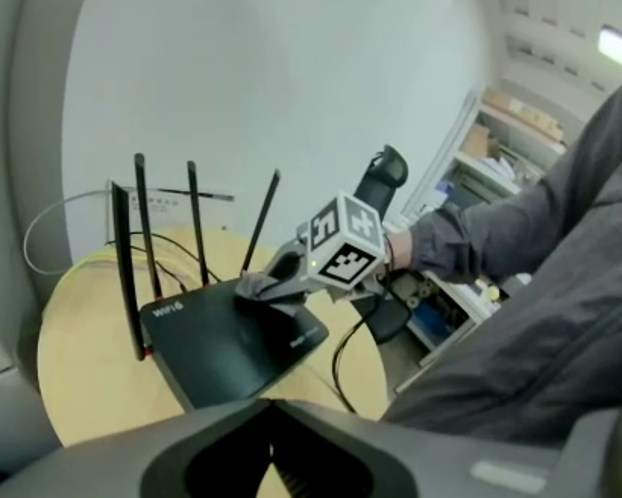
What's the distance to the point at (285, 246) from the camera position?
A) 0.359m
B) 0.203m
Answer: A
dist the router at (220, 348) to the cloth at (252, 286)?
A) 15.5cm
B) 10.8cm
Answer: B
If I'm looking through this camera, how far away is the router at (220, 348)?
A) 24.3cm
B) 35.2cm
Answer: A
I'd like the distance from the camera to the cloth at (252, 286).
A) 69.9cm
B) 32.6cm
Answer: B
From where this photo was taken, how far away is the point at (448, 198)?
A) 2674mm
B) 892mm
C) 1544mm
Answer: C
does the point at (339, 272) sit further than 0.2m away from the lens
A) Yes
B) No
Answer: A
